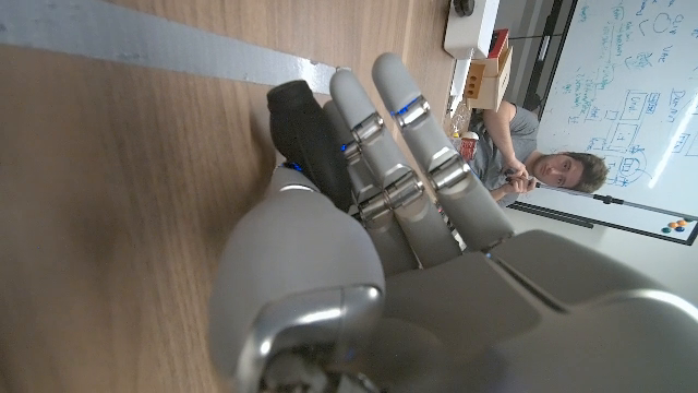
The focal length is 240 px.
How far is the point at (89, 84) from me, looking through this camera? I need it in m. 0.09 meters.
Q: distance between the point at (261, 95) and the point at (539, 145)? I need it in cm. 188 centimeters.
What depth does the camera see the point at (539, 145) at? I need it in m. 1.52 meters.
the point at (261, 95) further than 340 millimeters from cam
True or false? False.
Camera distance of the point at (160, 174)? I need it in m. 0.12 meters.
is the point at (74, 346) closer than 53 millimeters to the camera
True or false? False.
